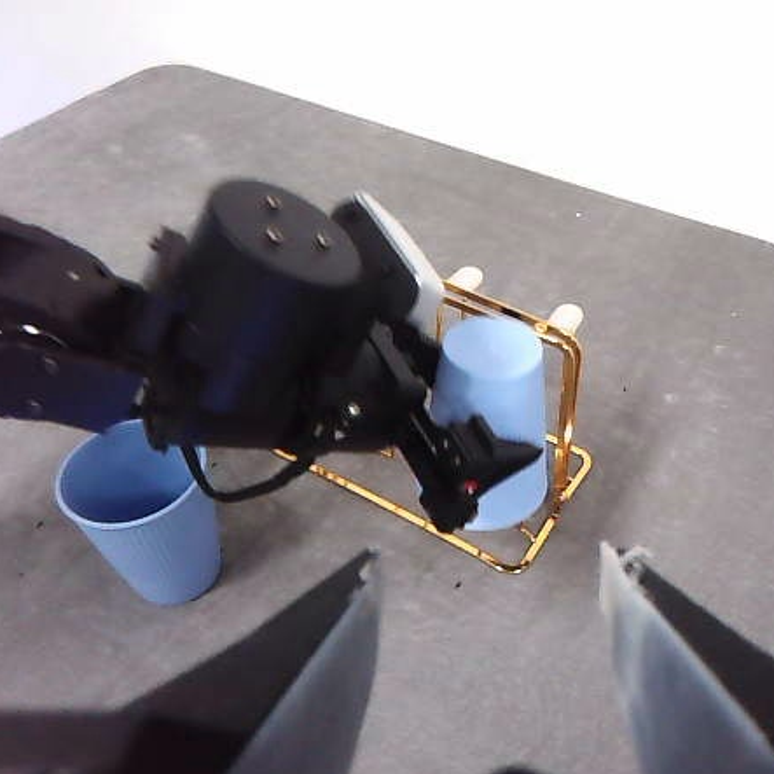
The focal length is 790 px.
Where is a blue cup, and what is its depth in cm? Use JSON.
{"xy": [133, 498], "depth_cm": 51.4}
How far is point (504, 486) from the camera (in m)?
0.42
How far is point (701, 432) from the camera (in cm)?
64.2
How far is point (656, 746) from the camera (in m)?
0.11
